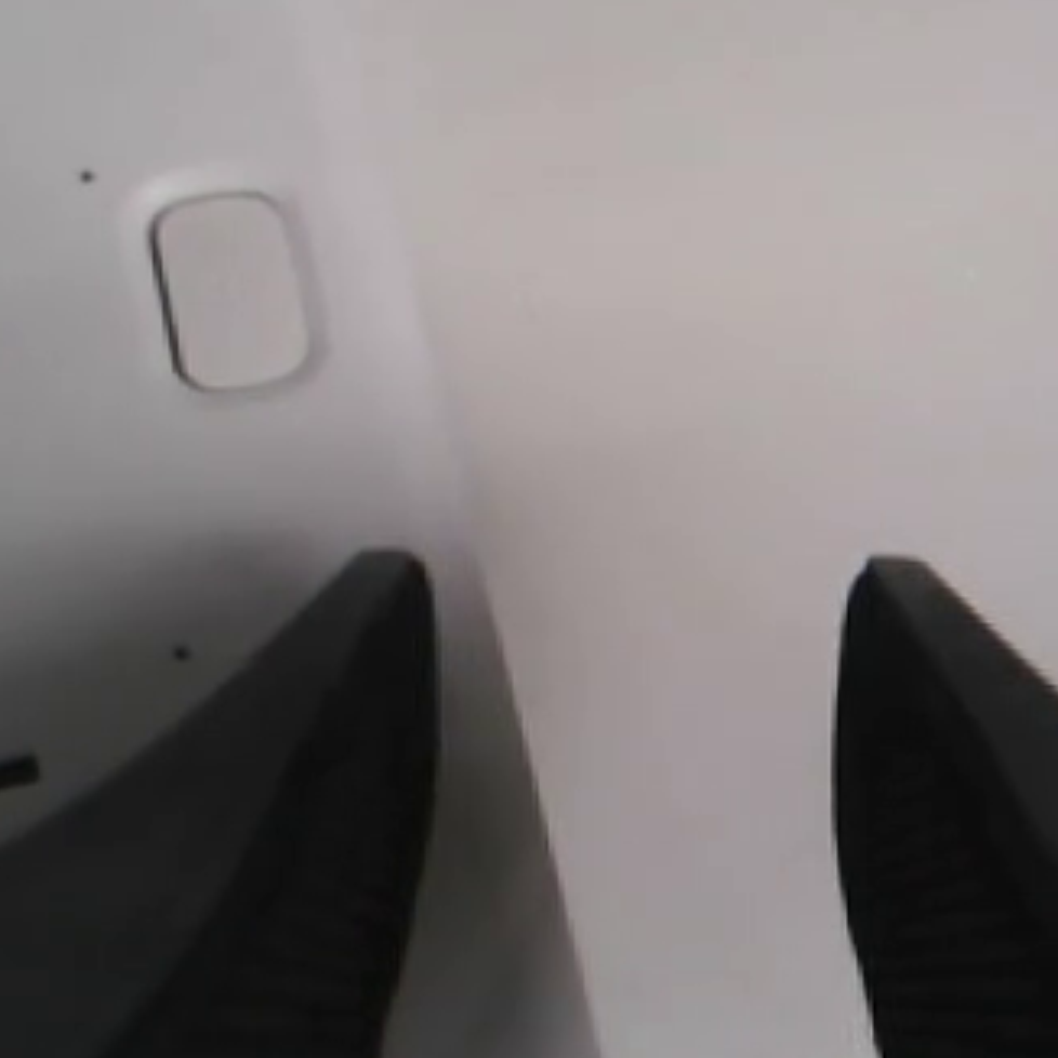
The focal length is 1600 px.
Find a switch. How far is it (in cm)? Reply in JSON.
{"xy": [225, 258], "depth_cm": 14.2}
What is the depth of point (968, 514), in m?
0.180
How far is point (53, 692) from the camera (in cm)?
12.8
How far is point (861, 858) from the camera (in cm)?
11.8
